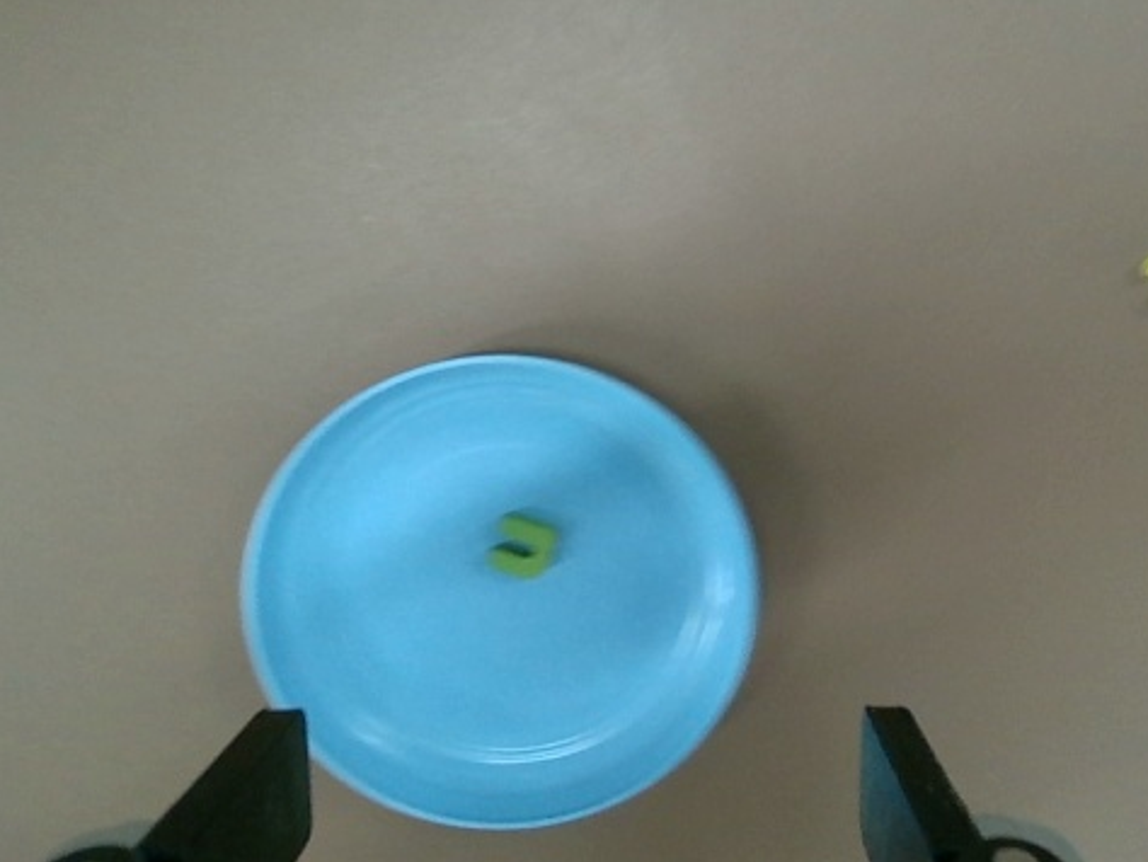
### teleop here, will the blue plate near (480, 696) fit between the pads at 10 cm open?
[1] Yes [2] No
2

### please estimate depth for the blue plate near (480, 696)
[1] 229.3 cm [2] 70.3 cm [3] 126.9 cm [4] 38.9 cm
4

